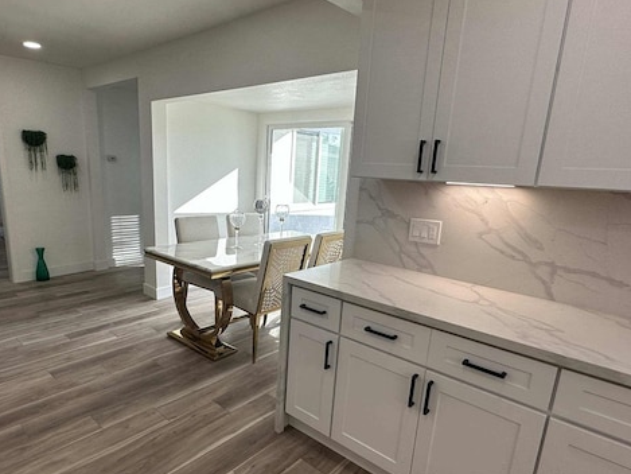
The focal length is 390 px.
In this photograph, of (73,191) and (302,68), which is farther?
(73,191)

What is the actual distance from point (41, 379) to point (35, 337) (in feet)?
2.54

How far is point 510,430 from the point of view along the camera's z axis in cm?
138

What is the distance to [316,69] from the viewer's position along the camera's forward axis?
8.58ft

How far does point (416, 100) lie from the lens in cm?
182

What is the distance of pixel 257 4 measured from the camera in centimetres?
276

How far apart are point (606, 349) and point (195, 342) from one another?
2594mm

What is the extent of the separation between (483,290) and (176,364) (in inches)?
83.2

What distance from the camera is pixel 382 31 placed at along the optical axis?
189 centimetres

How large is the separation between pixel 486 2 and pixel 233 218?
2.32m

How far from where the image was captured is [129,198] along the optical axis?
544cm

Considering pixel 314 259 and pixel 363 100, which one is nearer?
pixel 363 100

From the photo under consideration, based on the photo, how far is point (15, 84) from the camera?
163 inches

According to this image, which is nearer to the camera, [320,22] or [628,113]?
[628,113]

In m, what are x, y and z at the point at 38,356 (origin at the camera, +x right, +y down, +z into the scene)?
(-2.11, 0.90, 2.66)

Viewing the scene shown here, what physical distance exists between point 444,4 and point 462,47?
0.67ft

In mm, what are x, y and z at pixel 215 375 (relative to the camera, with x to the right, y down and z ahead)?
(-718, 990, 2628)

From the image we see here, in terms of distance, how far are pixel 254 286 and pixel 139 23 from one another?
2.27 metres

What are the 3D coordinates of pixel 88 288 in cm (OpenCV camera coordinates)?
(-272, 62, 430)

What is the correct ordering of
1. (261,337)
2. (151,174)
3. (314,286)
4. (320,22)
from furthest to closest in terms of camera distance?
(151,174)
(261,337)
(320,22)
(314,286)

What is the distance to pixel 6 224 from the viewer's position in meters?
4.22

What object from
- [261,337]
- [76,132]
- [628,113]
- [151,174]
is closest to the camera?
[628,113]

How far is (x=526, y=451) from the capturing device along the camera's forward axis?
1354 millimetres
